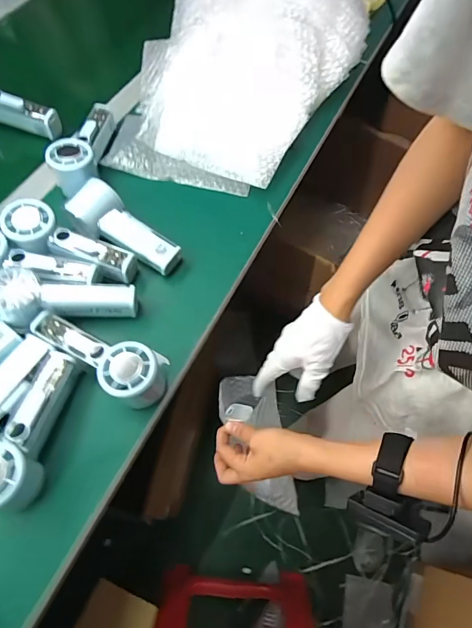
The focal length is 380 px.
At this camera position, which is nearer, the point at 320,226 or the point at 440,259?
the point at 440,259

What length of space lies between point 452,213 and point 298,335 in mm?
196

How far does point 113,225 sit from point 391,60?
34.5 centimetres

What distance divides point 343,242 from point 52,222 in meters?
0.962

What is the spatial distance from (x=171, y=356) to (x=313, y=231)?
880 mm

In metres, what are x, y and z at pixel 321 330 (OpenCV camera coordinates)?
(0.093, 0.018, 0.405)

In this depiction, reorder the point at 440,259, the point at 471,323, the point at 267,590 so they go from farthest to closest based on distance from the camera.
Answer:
the point at 267,590 > the point at 440,259 > the point at 471,323

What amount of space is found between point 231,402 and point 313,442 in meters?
0.170

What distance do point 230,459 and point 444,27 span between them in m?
0.413

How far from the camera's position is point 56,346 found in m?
0.413

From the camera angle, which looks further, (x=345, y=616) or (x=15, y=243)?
(x=345, y=616)

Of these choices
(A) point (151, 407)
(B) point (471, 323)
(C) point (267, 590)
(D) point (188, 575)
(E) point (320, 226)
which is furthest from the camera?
(E) point (320, 226)

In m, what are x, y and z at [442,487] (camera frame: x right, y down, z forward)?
(0.180, 0.152, 0.320)

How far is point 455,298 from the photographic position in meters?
0.261

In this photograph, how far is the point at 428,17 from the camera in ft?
0.786

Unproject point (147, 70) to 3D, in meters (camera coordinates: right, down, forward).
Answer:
(-0.139, -0.386, 0.616)

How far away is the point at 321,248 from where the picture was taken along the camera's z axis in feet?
3.941

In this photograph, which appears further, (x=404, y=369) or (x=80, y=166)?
(x=80, y=166)

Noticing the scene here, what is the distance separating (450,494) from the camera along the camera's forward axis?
0.315m

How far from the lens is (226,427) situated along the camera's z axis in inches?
17.12

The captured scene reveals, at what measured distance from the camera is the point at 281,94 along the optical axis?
578mm

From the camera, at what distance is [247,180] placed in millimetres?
540

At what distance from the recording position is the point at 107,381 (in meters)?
0.379
